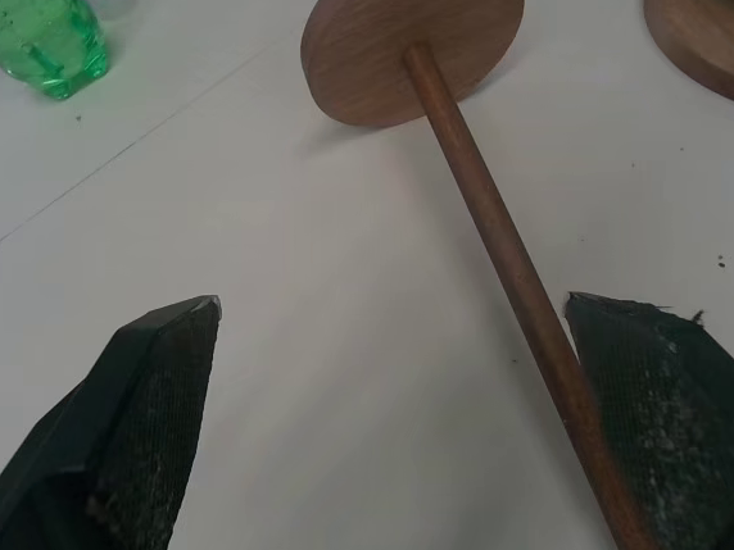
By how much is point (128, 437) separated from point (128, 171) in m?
0.23

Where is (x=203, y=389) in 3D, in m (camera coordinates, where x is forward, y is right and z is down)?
(0.093, -0.030, 0.021)

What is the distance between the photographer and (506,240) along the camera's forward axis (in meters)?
0.17

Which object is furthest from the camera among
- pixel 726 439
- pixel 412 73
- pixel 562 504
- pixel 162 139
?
pixel 162 139

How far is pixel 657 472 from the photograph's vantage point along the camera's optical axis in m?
0.07

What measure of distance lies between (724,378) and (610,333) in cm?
2.2

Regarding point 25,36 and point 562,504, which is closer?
point 562,504

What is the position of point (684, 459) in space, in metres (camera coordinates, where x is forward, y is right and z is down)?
(0.069, 0.043, 0.025)

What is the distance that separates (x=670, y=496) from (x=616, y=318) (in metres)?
0.03

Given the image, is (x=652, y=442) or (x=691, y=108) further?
(x=691, y=108)

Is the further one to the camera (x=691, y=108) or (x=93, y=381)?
(x=691, y=108)

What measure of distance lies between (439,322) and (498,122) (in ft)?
0.32

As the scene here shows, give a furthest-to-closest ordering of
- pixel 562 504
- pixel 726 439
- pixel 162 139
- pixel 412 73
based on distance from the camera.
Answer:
pixel 162 139, pixel 412 73, pixel 562 504, pixel 726 439

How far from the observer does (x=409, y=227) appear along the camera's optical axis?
20.9cm

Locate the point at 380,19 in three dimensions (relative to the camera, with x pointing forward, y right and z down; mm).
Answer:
(178, 5, -91)

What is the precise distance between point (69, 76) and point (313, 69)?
0.623 feet

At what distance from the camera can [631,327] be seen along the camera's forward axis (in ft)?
0.26

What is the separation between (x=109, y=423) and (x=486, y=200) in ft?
0.46

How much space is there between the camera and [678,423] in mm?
70

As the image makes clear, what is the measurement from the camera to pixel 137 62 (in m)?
0.29

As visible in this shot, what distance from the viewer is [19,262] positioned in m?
0.25

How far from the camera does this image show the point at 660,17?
222 millimetres

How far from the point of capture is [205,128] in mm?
261
